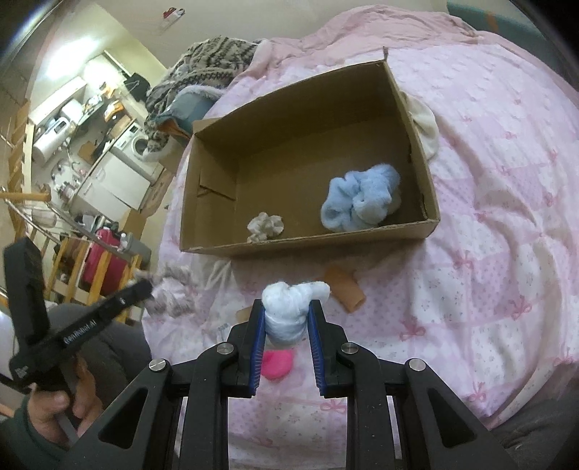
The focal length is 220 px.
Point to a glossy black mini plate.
Glossy black mini plate not visible.
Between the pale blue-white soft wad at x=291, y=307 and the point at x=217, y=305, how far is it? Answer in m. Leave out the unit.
0.215
